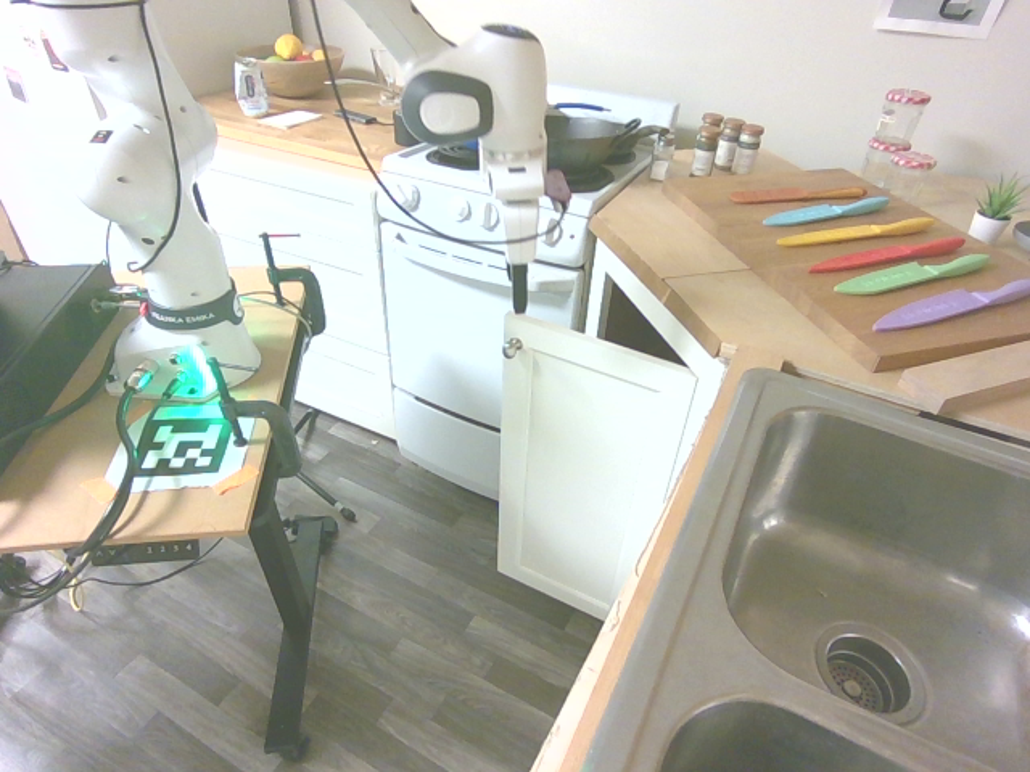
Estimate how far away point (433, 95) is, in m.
0.723
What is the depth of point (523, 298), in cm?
89.6
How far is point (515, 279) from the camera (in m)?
0.869
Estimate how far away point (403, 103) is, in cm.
74.3
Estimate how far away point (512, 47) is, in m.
0.714
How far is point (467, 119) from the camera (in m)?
0.740
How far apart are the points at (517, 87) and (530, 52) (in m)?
0.039
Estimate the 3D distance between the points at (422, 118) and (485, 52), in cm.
10.2
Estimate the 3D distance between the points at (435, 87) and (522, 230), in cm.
18.9
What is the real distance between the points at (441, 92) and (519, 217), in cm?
16.6
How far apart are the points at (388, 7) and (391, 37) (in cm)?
3.4
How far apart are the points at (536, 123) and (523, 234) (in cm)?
13.4
